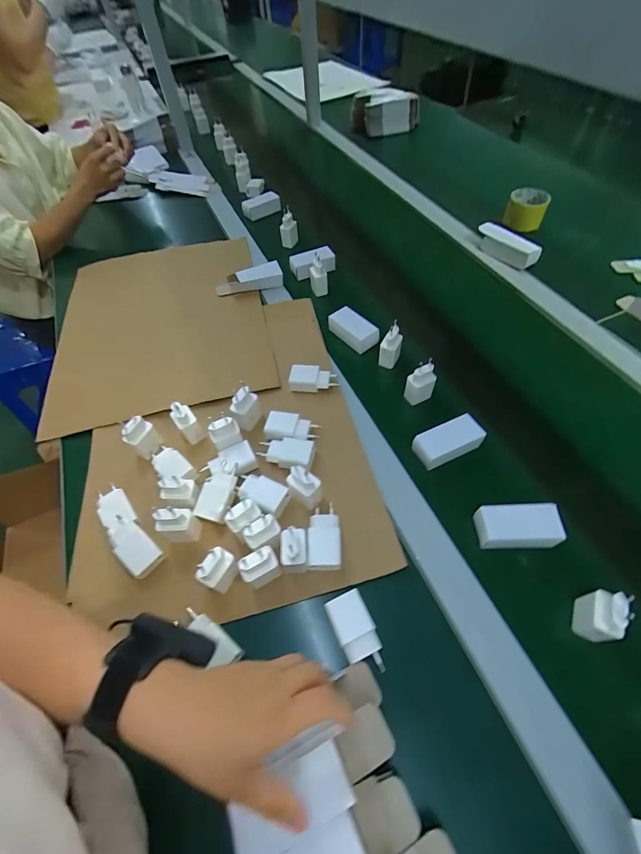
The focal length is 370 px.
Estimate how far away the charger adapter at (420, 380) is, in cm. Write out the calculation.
Opposite edges: (429, 359), (416, 405)
True size ≈ 7.4 cm
Size in pixels = √((429 − 416)² + (405 − 359)²) = 48 px
Depth = focal length × true size ÷ size in pixels = 370 × 7.4 ÷ 48 = 57.0 cm
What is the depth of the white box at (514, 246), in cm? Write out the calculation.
Opposite edges: (478, 228), (539, 259)
True size ≈ 14.1 cm
Size in pixels = √((539 − 478)² + (259 − 228)²) = 68 px
Depth = focal length × true size ÷ size in pixels = 370 × 14.1 ÷ 68 = 76.7 cm
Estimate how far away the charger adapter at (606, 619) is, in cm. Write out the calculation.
Opposite edges: (571, 615), (634, 615)
True size ≈ 6.5 cm
Size in pixels = 634 − 571 = 63 px
Depth = focal length × true size ÷ size in pixels = 370 × 6.5 ÷ 63 = 38.2 cm
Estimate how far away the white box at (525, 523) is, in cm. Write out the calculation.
Opposite edges: (475, 528), (563, 524)
True size ≈ 10.8 cm
Size in pixels = √((563 − 475)² + (528 − 524)²) = 88 px
Depth = focal length × true size ÷ size in pixels = 370 × 10.8 ÷ 88 = 45.4 cm
